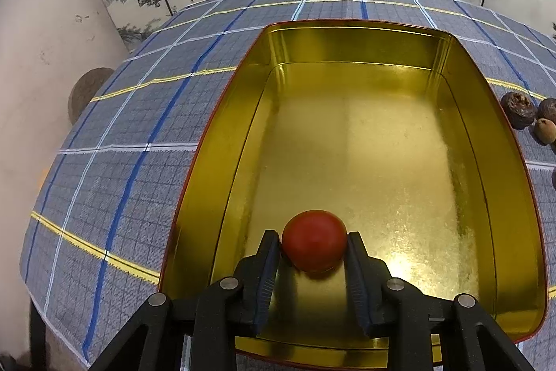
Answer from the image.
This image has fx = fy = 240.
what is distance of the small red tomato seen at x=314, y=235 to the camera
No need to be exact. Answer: Approximately 0.10 meters
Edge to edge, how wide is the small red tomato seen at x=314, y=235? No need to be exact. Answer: Approximately 0.03 meters
